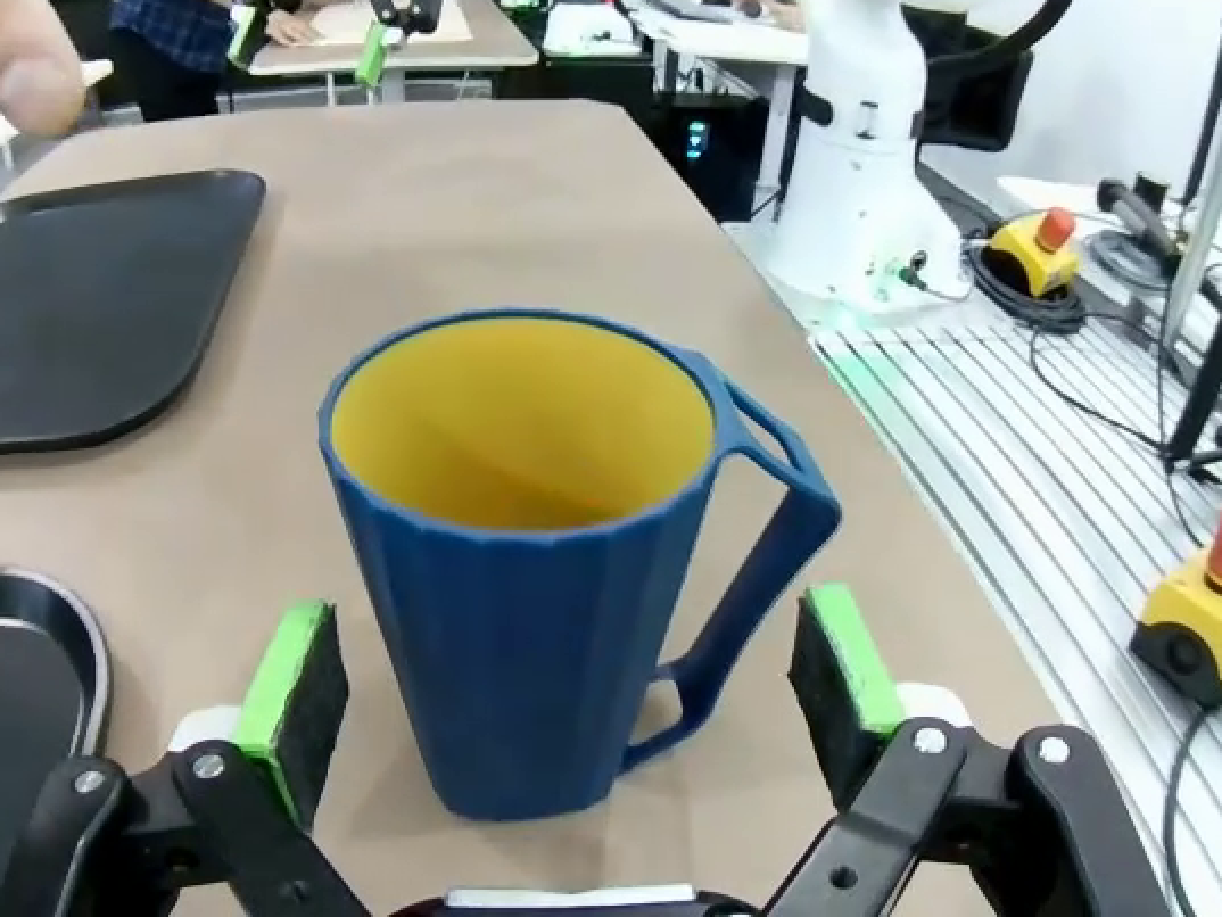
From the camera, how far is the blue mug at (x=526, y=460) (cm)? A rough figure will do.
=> ~20 cm
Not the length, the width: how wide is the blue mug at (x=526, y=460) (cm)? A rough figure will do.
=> ~10 cm
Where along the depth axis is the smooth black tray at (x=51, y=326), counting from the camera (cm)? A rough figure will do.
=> ~40 cm
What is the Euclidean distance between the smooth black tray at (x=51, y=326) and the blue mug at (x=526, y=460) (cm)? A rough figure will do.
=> ~35 cm
